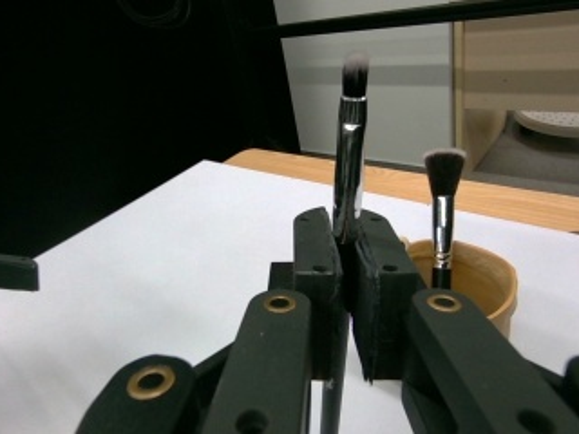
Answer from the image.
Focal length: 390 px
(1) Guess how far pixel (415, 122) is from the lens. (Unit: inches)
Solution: Somewhere near 58.4 inches.
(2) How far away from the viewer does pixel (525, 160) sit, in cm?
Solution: It's 159.6 centimeters away.
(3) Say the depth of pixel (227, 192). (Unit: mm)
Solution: Its depth is about 560 millimeters.
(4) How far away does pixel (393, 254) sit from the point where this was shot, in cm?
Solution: It's about 8.4 centimeters away.
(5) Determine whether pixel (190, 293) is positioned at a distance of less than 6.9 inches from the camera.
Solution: No.
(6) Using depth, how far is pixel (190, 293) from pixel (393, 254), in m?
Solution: I get 0.333 meters.
